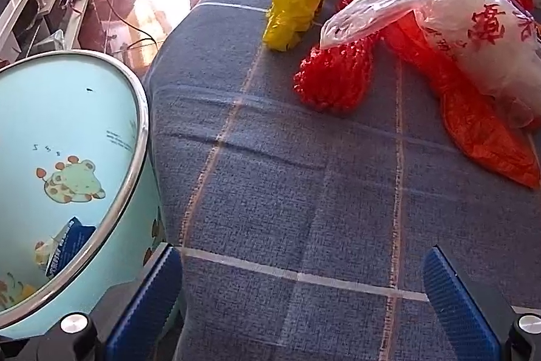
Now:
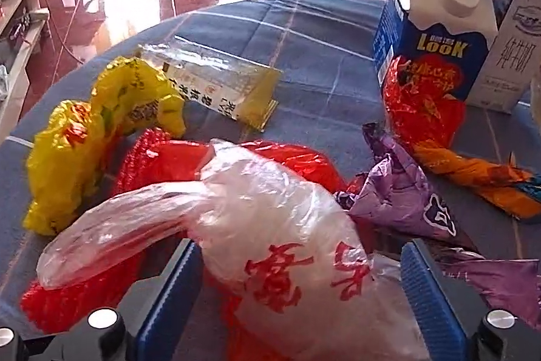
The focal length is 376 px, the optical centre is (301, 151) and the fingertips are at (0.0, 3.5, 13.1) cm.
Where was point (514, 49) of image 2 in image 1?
out of view
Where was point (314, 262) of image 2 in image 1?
[507, 13]
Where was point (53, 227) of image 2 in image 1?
[296, 36]
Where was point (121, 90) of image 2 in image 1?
out of view
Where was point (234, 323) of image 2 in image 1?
[448, 80]
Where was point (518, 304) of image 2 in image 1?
out of view
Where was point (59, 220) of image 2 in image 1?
[302, 31]
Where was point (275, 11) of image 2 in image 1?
out of view
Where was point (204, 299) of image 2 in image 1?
[409, 86]
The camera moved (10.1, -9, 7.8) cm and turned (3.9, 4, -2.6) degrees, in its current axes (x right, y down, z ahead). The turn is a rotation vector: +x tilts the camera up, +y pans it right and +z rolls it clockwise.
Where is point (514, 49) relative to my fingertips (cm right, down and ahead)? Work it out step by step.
Match in image 1: out of view, so can't triangulate
Depth ~ 25.2 cm
Right of the camera ~ 16.6 cm
Down from the camera ~ -8.0 cm
From the fingertips = (right, down, depth) - fingertips = (16.6, -8.0, 25.2) - (0.0, 3.5, 13.1) = (16.6, -11.5, 12.1) cm
If I closed now, would that point be between the fingertips? no
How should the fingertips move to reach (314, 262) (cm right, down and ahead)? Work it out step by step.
Match in image 1: (507, 13)
Lens distortion: too large to triangulate
Depth ~ 10.7 cm
Right of the camera = (x - centre x) * depth / focal length = (314 - 301) * 10.7 / 376 = 0.4 cm
Down from the camera = (y - centre y) * depth / focal length = (262 - 151) * 10.7 / 376 = 3.2 cm
From the fingertips = (right, down, depth) - fingertips = (0.4, 3.2, 10.7) - (0.0, 3.5, 13.1) = (0.4, -0.3, -2.4) cm
If I closed now, would that point be between the fingertips? yes
